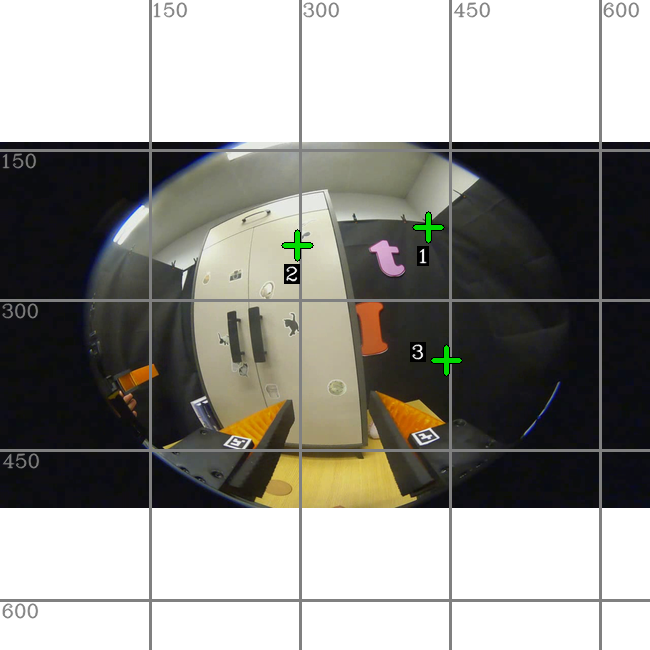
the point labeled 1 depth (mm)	784
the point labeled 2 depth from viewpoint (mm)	391
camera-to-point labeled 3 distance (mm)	782
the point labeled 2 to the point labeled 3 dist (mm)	1030
